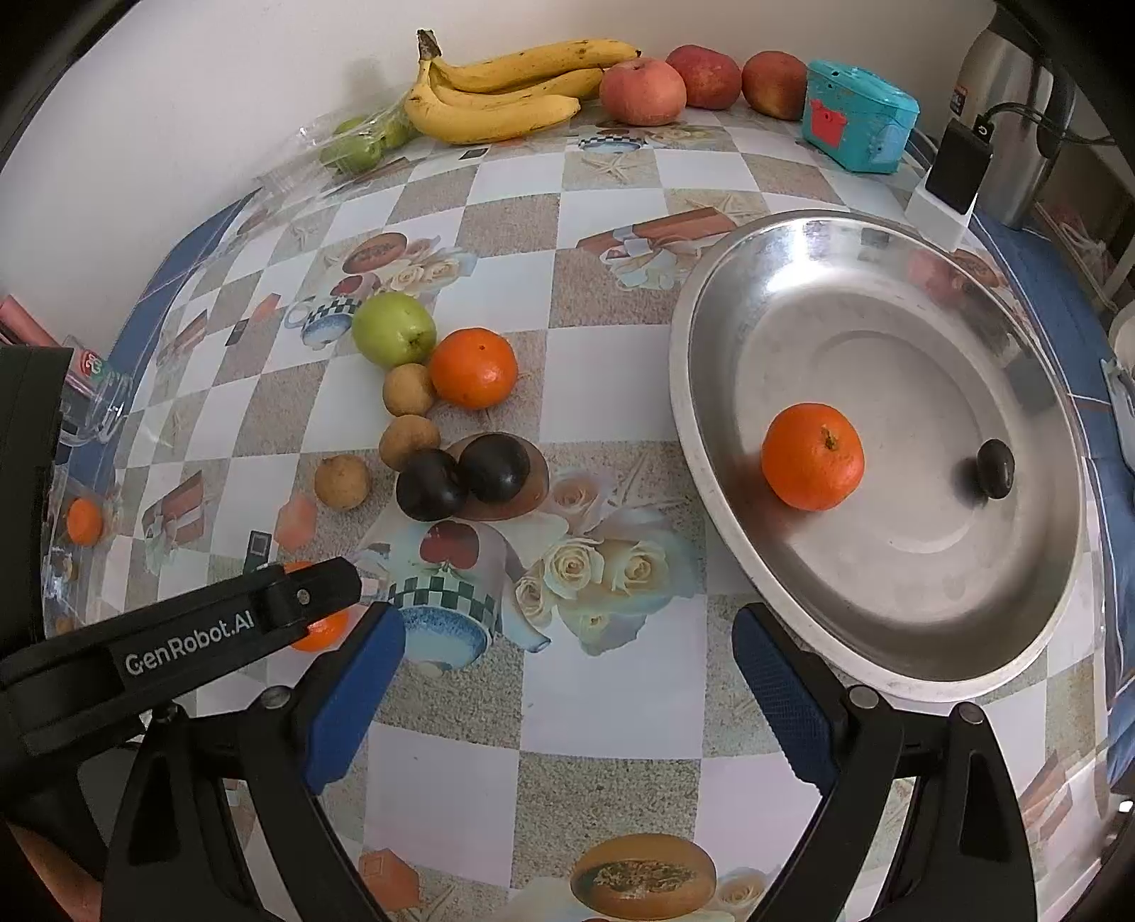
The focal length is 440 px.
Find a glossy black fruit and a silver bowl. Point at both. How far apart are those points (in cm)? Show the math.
Glossy black fruit: pixel (431, 491), depth ≈ 15.9 cm
Silver bowl: pixel (928, 587), depth ≈ 13.0 cm
Gap across the image ≈ 20.5 cm
Depth gap = 15.9 − 13.0 = 2.9 cm
Straight-line distance = √(gap across the image² + depth gap²) = √(20.5² + 2.9²) = 20.7 cm
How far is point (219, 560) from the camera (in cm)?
18.9
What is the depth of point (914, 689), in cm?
9.4
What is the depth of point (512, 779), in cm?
13.5
